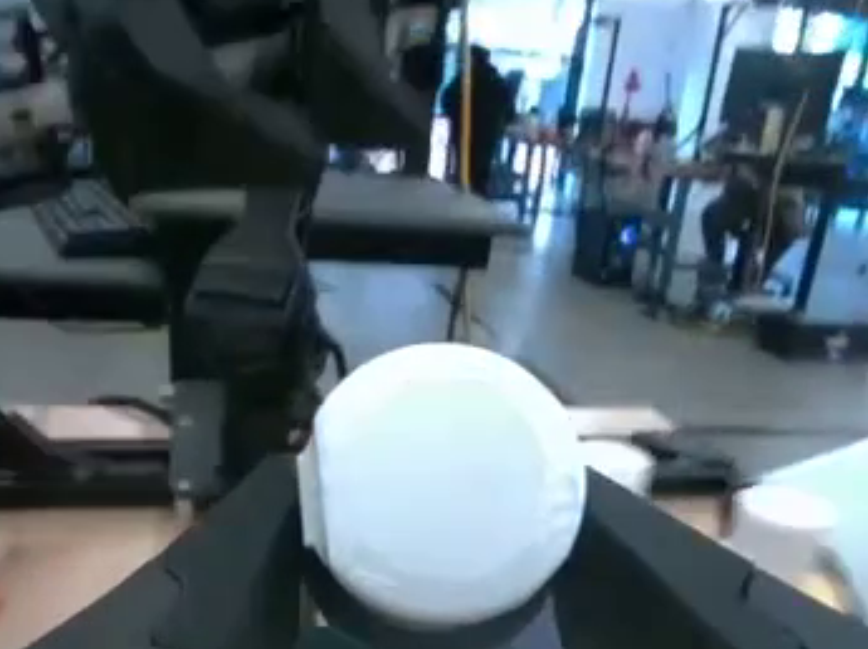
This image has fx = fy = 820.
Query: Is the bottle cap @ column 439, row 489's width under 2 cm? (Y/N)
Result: N
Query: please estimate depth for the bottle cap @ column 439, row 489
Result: The estimated depth of the bottle cap @ column 439, row 489 from the camera is 8.6 cm.
